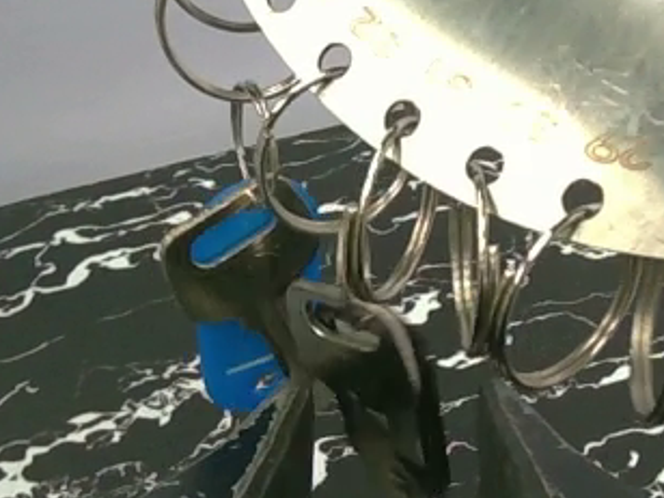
What distance is there between point (173,417) and point (296,492), in cm?
35.1
Please report the distance between the lens and the plate near (611,46). In cm, please.
8.7
Estimate how far from the lens point (643,98) is. In cm, please.
8.5
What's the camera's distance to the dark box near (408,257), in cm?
Not in frame
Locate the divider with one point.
Can't see any divider
